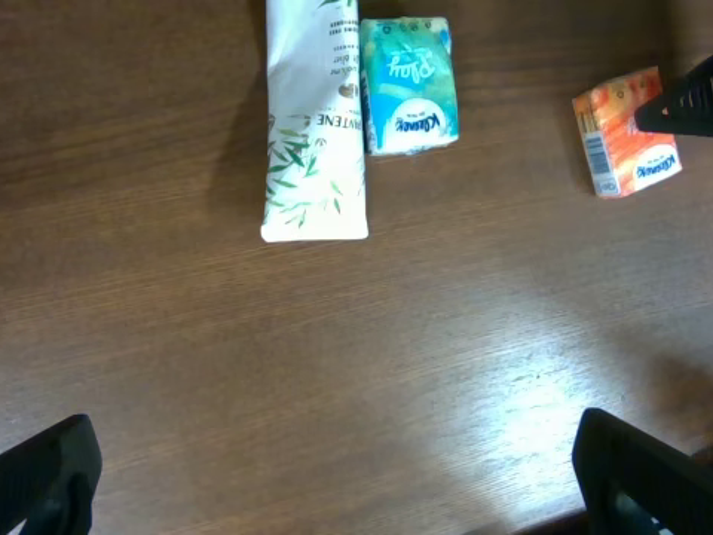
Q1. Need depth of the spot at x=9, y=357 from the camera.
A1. 27.0 cm

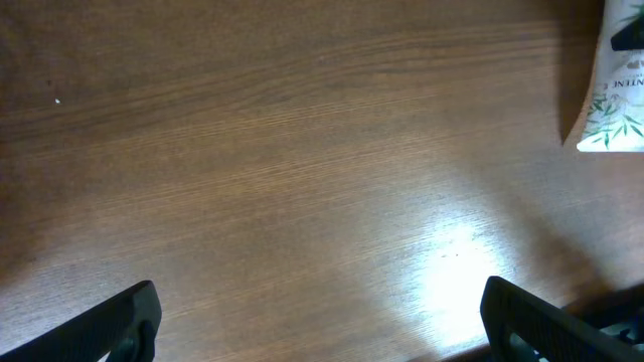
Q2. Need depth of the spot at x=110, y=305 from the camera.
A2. 7.6 cm

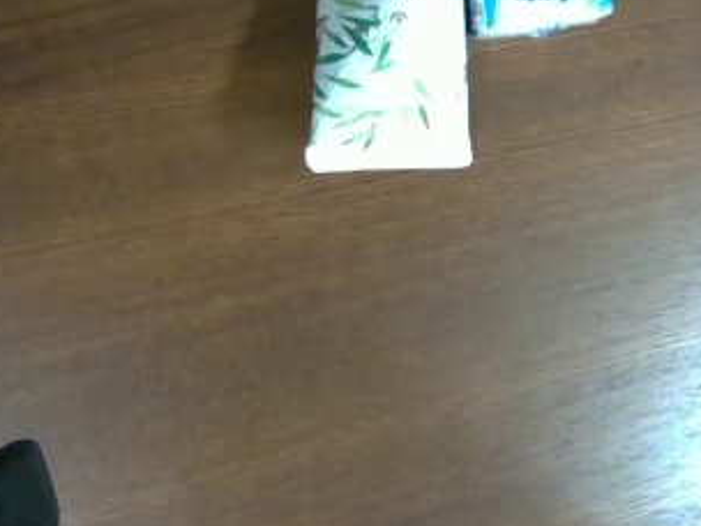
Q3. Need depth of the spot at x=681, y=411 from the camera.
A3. 34.1 cm

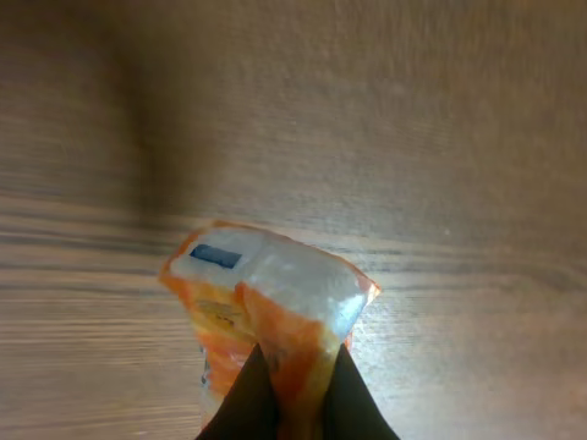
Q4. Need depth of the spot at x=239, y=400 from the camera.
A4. 6.6 cm

